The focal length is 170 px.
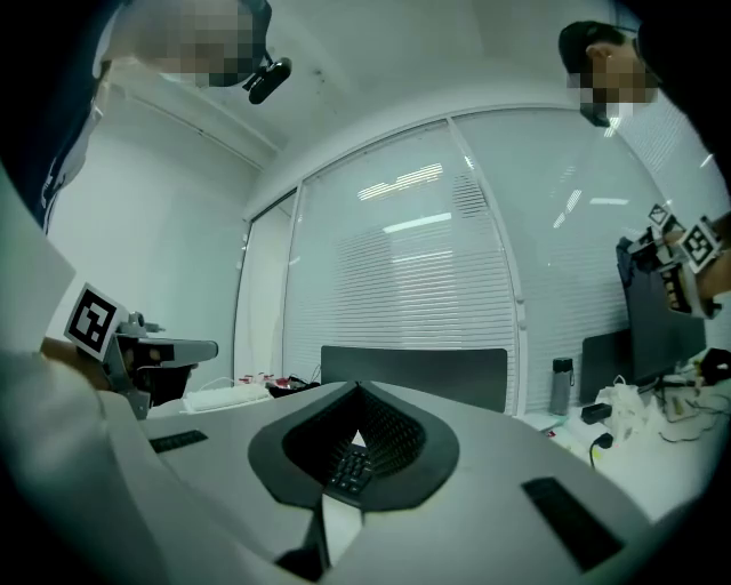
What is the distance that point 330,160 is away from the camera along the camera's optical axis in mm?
1147

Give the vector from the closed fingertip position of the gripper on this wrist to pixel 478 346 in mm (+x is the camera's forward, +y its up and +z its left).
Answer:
(433, -129, -419)

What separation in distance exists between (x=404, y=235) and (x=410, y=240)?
4.0 cm

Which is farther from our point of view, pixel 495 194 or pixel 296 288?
pixel 296 288

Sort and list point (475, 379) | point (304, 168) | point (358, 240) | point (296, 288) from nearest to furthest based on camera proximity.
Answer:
point (475, 379), point (358, 240), point (296, 288), point (304, 168)

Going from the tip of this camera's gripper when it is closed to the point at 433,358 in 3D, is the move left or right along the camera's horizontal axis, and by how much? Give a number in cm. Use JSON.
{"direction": "right", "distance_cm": 26.2}

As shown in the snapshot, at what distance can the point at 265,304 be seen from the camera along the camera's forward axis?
4.375ft

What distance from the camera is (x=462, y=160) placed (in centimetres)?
68.5

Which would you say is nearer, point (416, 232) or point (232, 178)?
point (416, 232)

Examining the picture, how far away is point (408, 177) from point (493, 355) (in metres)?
0.939

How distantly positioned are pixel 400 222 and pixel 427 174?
323mm

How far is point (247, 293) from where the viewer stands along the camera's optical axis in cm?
154.2

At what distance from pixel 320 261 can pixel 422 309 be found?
656mm

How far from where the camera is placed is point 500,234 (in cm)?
55.7

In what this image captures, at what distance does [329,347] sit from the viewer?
0.818 metres

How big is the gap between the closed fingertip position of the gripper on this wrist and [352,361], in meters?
0.681

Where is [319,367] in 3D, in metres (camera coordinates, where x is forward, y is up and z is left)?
(0.863, -0.378, 0.230)

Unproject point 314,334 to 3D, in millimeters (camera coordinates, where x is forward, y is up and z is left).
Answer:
(927, -212, 266)

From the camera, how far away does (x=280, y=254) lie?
1339mm

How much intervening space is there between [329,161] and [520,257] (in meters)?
1.406

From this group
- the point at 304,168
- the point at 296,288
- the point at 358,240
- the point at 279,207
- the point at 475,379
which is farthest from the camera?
the point at 279,207

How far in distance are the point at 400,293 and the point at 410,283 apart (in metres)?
0.059

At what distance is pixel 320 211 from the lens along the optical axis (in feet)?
3.683

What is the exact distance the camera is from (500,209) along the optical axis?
1.850 feet

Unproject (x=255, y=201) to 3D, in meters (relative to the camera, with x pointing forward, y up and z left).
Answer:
(1.717, 1.121, 1.278)

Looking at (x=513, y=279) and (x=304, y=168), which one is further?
(x=304, y=168)

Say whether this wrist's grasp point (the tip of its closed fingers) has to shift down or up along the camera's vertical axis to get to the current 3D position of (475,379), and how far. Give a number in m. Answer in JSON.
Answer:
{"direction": "down", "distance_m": 0.234}
